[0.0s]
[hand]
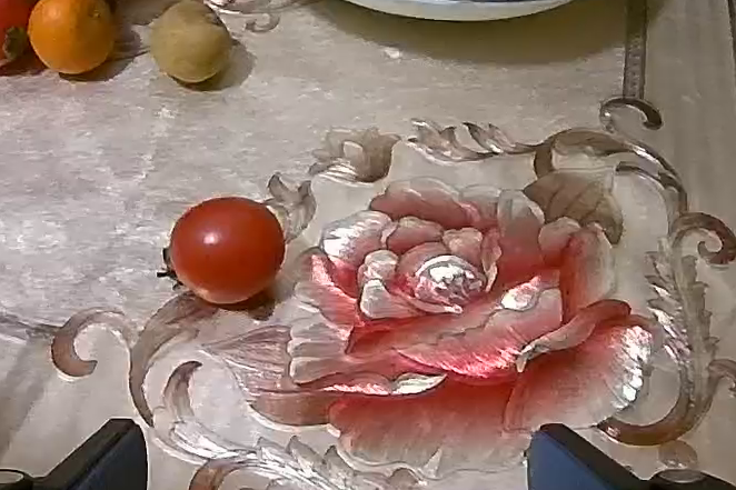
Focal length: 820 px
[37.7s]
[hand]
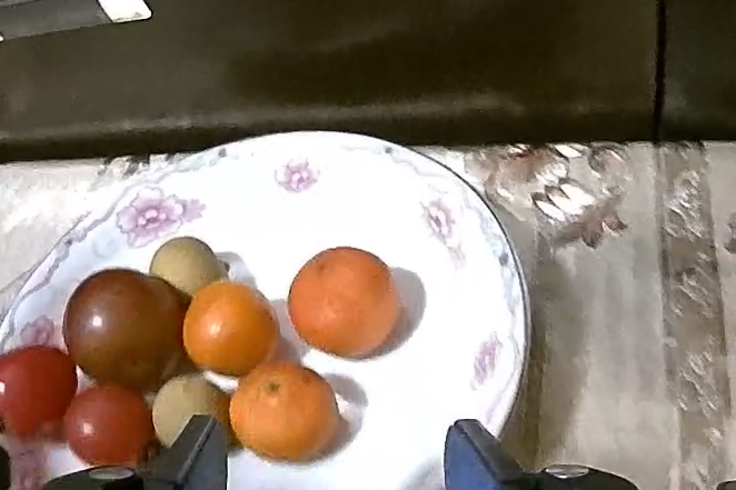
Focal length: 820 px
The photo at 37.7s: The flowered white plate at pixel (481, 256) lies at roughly 9.8 inches from the camera.
